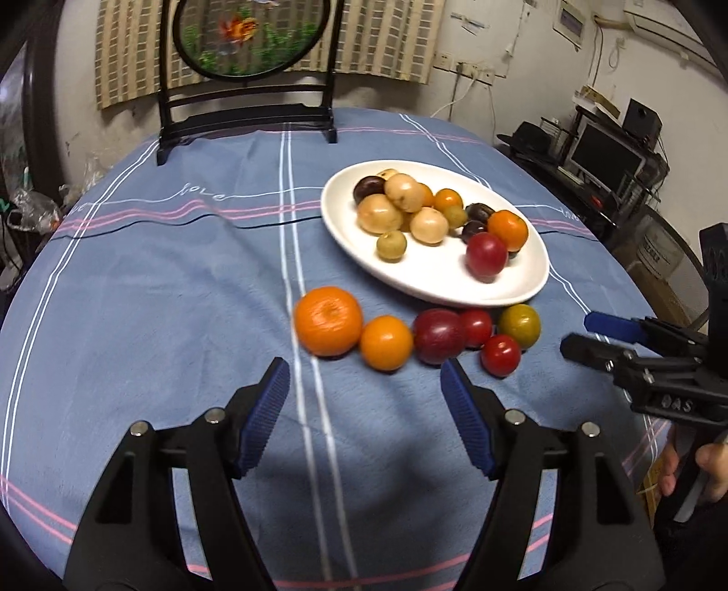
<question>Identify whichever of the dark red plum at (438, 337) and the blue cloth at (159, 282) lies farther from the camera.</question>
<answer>From the camera's viewpoint, the farther of the dark red plum at (438, 337) and the blue cloth at (159, 282) is the blue cloth.</answer>
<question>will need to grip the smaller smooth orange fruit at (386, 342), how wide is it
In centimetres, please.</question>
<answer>Edge to edge, the smaller smooth orange fruit at (386, 342) spans 3.4 centimetres.</answer>
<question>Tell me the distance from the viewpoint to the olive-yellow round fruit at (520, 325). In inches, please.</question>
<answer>The olive-yellow round fruit at (520, 325) lies at roughly 7.5 inches from the camera.</answer>
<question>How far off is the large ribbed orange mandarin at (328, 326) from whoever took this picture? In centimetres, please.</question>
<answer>The distance between the lens and the large ribbed orange mandarin at (328, 326) is 16.7 centimetres.</answer>
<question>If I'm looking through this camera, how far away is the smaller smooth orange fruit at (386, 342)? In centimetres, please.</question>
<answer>Seen from the camera, the smaller smooth orange fruit at (386, 342) lies at a depth of 16.8 centimetres.</answer>
